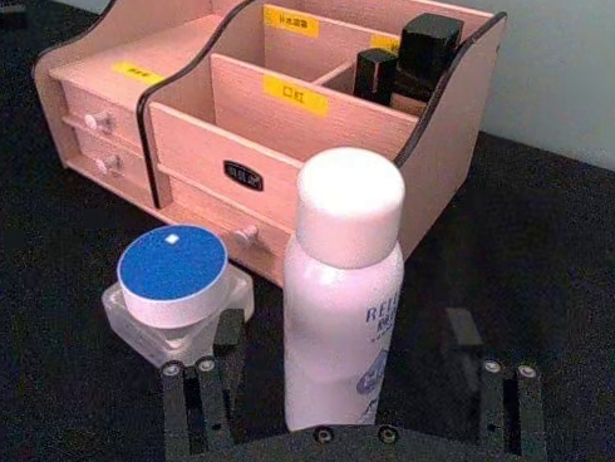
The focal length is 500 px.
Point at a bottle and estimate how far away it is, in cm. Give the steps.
Position in the image: (343, 278)
Opposite edges: (284, 288), (399, 290)
Apparent span = sqrt((399 - 284)^2 + (290 - 288)^2) = 115 px
Actual span: about 4.0 cm
Depth = focal length * actual span / apparent span = 500 * 4.0 / 115 = 17.4 cm
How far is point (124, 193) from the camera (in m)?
0.368
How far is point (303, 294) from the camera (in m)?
0.168
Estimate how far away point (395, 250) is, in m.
0.170
